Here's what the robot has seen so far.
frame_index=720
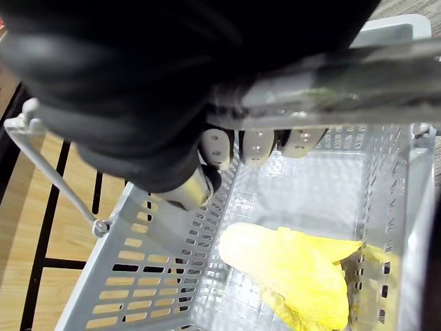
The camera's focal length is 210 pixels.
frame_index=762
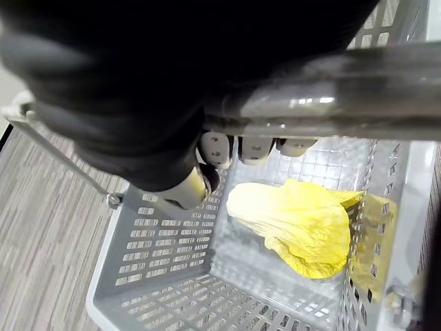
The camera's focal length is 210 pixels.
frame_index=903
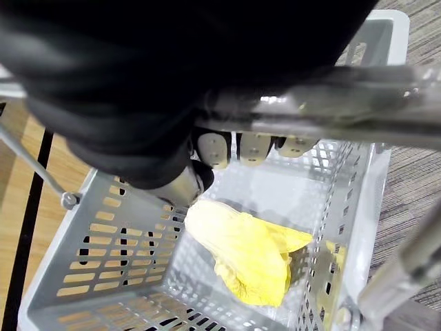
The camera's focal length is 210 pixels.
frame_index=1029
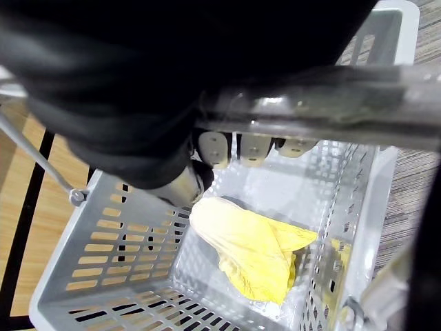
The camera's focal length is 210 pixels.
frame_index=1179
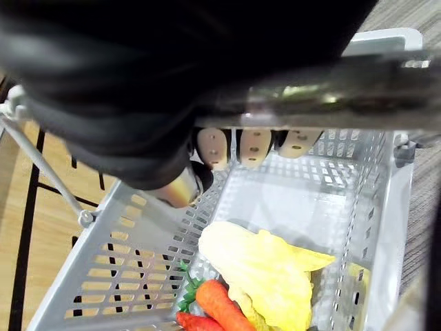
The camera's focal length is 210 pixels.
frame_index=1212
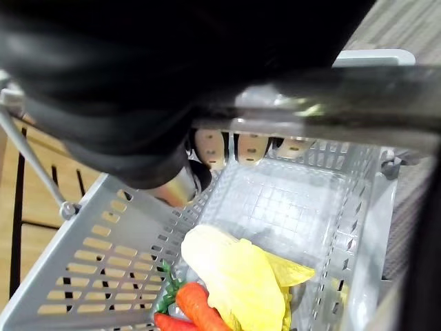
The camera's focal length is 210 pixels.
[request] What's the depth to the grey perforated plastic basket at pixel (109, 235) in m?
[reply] 0.249 m
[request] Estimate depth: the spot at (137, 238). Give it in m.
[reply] 0.278 m
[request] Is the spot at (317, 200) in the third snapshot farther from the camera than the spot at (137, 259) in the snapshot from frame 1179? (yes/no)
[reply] yes
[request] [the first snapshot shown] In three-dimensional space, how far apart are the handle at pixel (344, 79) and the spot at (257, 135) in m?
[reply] 0.042 m
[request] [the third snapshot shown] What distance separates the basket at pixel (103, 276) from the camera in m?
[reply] 0.262 m
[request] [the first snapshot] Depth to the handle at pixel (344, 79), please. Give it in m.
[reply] 0.046 m
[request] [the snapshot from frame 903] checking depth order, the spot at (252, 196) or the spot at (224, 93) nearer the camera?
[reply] the spot at (224, 93)
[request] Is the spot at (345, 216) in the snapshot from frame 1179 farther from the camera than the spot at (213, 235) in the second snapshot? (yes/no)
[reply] no
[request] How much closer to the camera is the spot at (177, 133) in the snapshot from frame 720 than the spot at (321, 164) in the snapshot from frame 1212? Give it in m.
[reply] 0.276 m
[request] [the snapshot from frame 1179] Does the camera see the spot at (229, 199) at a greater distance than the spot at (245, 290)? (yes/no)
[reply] yes
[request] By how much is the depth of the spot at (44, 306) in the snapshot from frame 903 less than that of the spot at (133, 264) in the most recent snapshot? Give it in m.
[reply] 0.070 m
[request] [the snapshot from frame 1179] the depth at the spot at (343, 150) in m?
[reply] 0.297 m
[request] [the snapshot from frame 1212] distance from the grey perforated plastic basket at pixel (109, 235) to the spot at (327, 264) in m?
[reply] 0.277 m
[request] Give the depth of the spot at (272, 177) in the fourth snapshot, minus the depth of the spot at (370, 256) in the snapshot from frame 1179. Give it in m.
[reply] 0.202 m
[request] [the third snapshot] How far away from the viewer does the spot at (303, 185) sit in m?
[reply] 0.326 m
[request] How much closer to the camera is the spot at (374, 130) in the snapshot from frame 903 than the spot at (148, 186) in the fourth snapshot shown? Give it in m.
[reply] 0.033 m
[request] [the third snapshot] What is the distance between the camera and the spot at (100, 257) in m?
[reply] 0.254 m
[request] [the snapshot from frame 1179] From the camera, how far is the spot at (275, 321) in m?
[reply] 0.236 m
